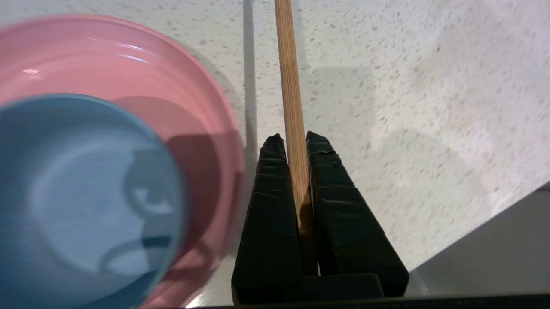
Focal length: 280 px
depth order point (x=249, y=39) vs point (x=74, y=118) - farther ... Point (x=249, y=39)
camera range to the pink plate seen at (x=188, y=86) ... 19.1 cm
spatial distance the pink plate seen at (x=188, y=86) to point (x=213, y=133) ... 3.7 cm
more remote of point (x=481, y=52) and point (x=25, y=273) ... Point (x=481, y=52)
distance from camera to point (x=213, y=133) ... 19.1 cm
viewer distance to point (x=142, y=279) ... 16.7 cm
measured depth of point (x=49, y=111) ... 15.1 cm
